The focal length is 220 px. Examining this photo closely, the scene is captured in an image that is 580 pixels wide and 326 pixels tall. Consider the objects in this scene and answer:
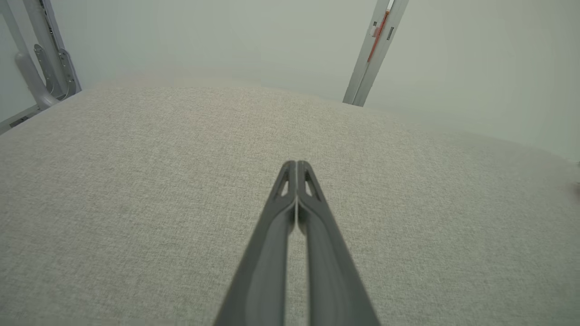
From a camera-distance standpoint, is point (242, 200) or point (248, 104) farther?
point (248, 104)

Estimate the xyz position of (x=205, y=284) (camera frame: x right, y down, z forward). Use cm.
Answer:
(-5.9, 9.1, 15.3)

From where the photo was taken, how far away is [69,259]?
0.146 m

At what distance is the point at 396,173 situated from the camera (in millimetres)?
276

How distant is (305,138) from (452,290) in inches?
8.55

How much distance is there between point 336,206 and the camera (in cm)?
21.9

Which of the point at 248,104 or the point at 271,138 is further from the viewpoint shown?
the point at 248,104

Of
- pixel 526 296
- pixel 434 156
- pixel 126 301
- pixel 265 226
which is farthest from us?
pixel 434 156

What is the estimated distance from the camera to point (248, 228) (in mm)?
187

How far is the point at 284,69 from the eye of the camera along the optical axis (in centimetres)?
70.6

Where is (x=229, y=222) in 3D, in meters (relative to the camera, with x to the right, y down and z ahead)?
(-0.052, 0.058, 0.188)

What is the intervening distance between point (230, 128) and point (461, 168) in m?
0.336

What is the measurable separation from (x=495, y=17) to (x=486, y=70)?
15.0cm

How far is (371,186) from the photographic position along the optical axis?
0.821 ft

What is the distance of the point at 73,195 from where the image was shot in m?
0.180

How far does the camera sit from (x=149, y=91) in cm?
33.6

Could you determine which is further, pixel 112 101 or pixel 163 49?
pixel 163 49

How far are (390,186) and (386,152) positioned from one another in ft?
0.232

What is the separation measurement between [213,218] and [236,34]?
63.2 centimetres

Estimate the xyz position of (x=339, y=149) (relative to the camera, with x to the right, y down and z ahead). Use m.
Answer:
(0.066, -0.008, 0.293)

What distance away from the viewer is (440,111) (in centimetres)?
74.5

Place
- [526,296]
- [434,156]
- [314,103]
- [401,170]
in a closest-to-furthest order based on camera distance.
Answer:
1. [526,296]
2. [401,170]
3. [434,156]
4. [314,103]

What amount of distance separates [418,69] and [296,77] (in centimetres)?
37.8
